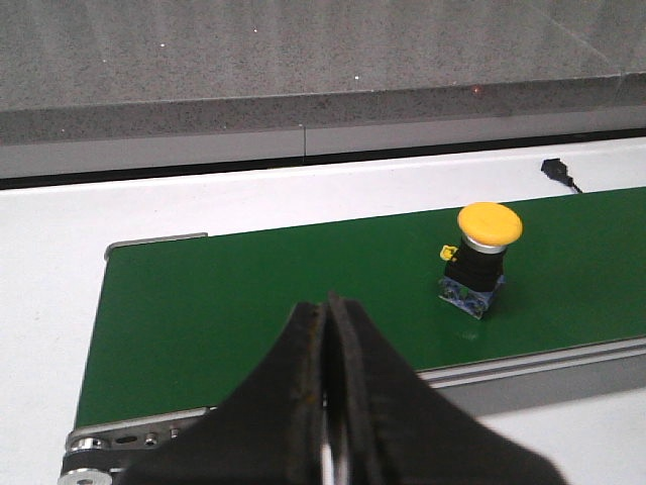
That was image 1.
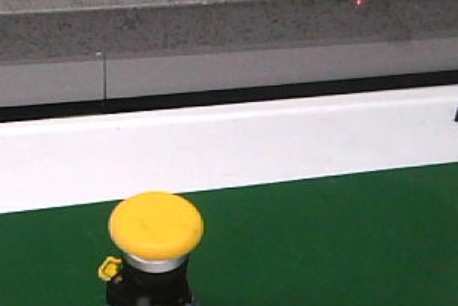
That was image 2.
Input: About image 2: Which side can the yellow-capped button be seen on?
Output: left
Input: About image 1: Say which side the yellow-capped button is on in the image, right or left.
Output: right
